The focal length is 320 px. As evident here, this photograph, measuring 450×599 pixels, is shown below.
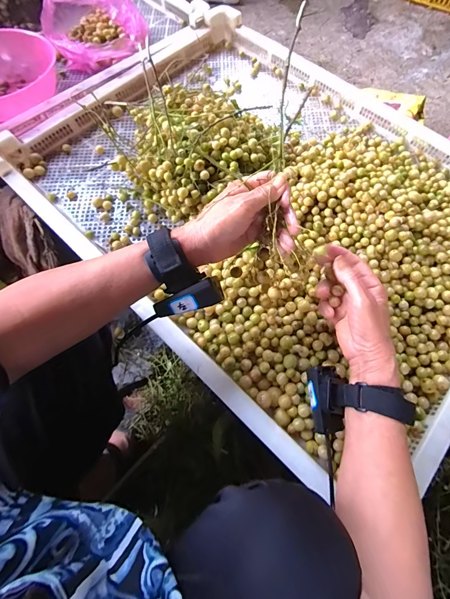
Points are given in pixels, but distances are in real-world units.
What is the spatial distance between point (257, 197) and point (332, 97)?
1.548 ft

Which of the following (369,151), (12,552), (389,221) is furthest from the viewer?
(369,151)

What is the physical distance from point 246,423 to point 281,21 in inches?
57.00

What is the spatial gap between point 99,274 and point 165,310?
0.08 metres

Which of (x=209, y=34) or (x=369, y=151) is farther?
(x=209, y=34)

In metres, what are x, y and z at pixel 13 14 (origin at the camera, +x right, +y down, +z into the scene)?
(-0.515, -0.708, 0.728)

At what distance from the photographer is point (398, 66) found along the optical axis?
96.7 centimetres

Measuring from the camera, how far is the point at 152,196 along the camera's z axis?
524 mm

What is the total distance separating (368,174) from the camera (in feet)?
1.61

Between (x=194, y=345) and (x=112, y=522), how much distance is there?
0.19m

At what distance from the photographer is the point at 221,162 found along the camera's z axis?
1.601 feet

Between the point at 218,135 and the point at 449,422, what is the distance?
51.3 centimetres

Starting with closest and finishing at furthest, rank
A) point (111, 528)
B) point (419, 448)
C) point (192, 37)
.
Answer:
point (111, 528)
point (419, 448)
point (192, 37)

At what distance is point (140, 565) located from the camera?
0.29 meters

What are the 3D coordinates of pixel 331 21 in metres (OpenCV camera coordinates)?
(0.430, -1.123, 1.053)

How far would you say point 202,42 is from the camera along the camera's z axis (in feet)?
2.10

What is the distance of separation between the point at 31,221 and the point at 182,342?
0.41 meters

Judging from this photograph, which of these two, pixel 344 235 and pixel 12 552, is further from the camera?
pixel 344 235

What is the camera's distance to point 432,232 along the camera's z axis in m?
0.46

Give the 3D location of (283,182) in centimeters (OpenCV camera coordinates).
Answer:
(6.1, -12.3, 30.2)

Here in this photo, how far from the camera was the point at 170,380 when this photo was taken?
0.63 m

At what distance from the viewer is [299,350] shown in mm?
434

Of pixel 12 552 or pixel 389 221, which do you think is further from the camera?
pixel 389 221
